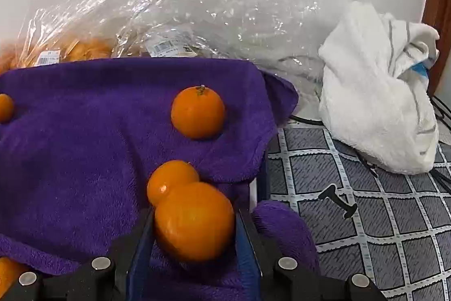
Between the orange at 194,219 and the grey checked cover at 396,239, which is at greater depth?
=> The grey checked cover sits farther back.
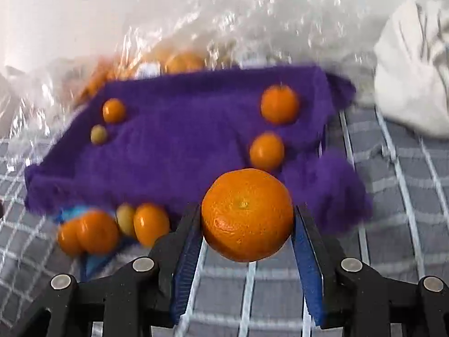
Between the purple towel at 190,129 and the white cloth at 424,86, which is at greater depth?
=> The purple towel sits farther back.
